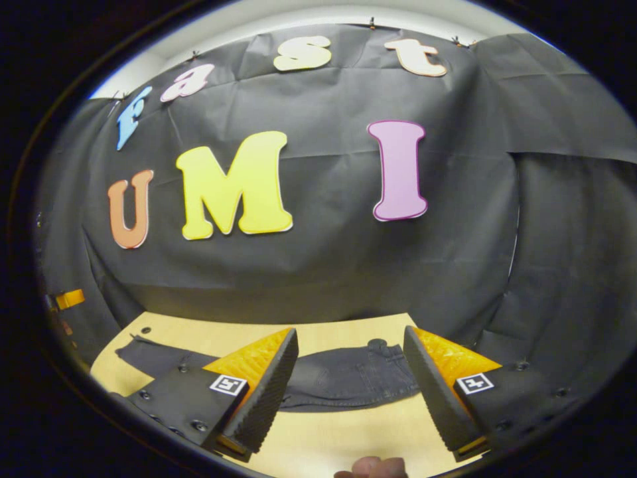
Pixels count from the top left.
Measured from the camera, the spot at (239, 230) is 0.559 m away.
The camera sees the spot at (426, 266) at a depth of 0.582 m.
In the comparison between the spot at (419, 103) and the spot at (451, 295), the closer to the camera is the spot at (419, 103).
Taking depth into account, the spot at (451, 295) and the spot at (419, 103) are 0.725 m apart.
